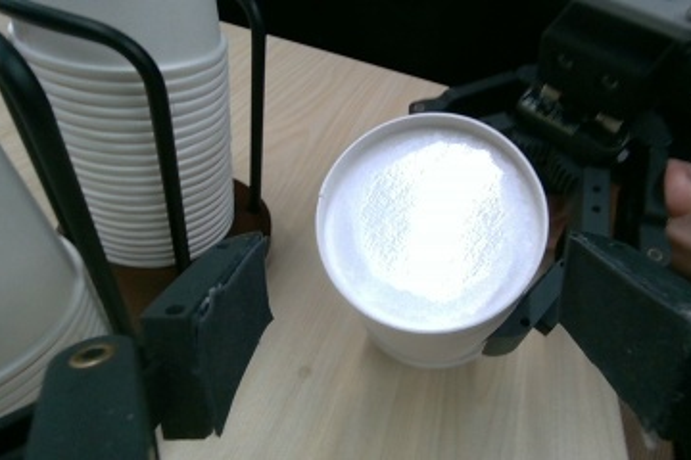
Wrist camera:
the cup at (432, 211) observed depth (centimeters)	9.8
the cup at (432, 211) grip opening (centimeters)	5.3
